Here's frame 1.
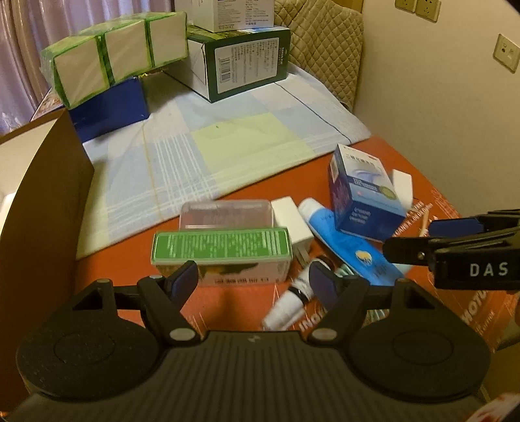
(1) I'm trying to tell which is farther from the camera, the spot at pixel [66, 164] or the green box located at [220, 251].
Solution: In this photo, of the spot at pixel [66, 164] and the green box located at [220, 251], the more distant one is the spot at pixel [66, 164].
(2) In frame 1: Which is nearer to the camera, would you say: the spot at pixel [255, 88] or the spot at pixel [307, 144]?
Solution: Of the two, the spot at pixel [255, 88] and the spot at pixel [307, 144], the one nearest the camera is the spot at pixel [307, 144].
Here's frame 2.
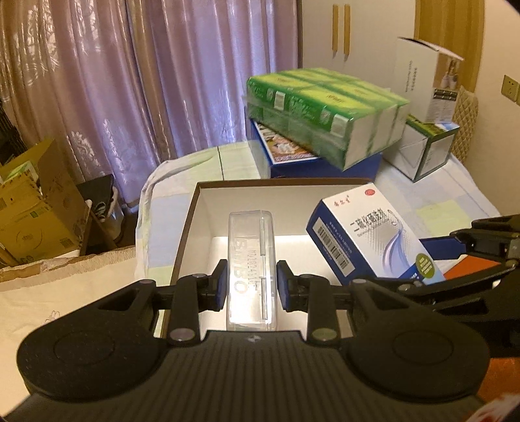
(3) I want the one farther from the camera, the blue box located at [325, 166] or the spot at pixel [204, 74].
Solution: Comparing how far the blue box located at [325, 166] and the spot at pixel [204, 74] are from the camera, the farther is the spot at pixel [204, 74].
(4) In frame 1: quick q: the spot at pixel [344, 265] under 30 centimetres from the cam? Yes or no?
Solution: yes
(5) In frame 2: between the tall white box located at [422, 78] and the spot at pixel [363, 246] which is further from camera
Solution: From the camera's viewpoint, the farther of the tall white box located at [422, 78] and the spot at pixel [363, 246] is the tall white box located at [422, 78].
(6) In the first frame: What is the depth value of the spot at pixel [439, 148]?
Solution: The camera sees the spot at pixel [439, 148] at a depth of 66.1 centimetres.
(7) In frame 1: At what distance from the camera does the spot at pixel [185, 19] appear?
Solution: The spot at pixel [185, 19] lies at roughly 33.2 centimetres from the camera.
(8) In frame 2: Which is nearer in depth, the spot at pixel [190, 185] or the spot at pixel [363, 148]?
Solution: Between the spot at pixel [363, 148] and the spot at pixel [190, 185], the nearer to the camera turns out to be the spot at pixel [363, 148].
